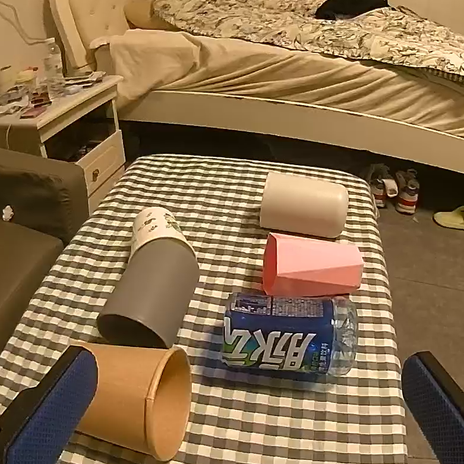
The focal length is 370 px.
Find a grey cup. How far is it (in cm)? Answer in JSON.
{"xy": [154, 295], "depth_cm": 30.3}
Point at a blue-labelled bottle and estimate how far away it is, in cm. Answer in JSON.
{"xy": [290, 343], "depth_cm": 28.1}
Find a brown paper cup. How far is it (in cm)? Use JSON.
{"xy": [139, 399], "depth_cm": 21.2}
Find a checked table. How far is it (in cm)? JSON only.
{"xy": [281, 453], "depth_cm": 26.0}
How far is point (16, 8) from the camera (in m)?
0.96
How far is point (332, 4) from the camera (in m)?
1.49
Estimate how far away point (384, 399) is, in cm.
29.7
